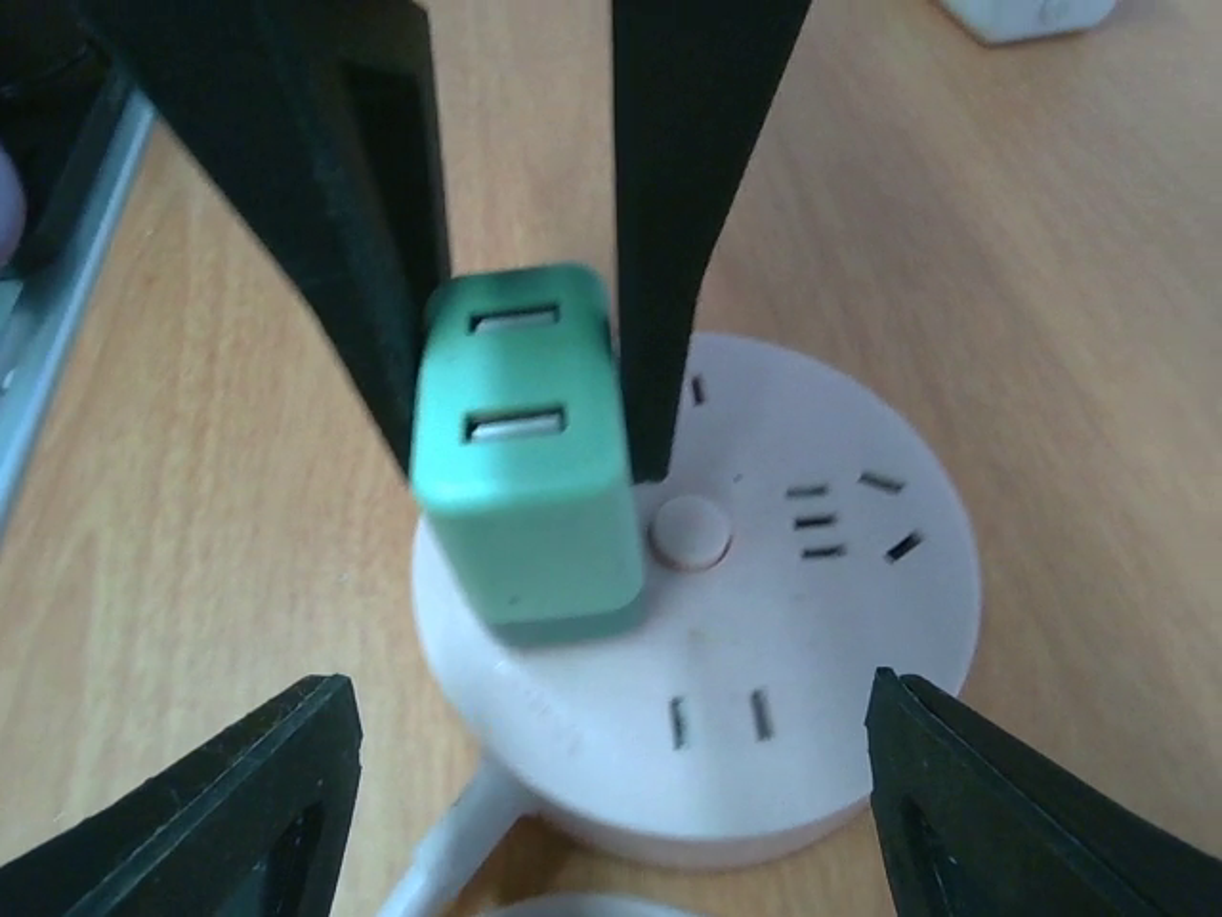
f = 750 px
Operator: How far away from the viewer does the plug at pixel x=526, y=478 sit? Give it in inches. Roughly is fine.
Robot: Around 3 inches.
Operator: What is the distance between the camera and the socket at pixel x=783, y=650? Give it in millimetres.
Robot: Around 118 millimetres.
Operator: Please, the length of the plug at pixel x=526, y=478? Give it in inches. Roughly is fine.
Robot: Around 2 inches.
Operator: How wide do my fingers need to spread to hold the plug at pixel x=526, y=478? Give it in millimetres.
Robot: Around 26 millimetres.
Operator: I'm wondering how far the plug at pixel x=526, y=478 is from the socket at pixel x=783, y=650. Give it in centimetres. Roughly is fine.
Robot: Around 6 centimetres.
